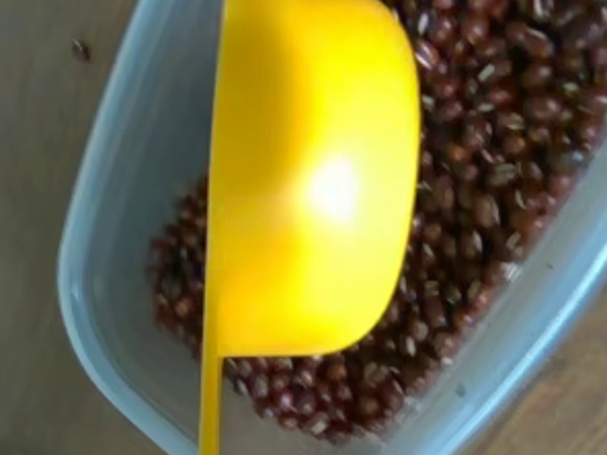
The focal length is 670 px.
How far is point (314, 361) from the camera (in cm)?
19.6
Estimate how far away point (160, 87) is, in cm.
17.6
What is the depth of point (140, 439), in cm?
29.6
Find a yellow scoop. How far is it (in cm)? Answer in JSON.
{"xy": [316, 89], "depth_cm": 10.2}
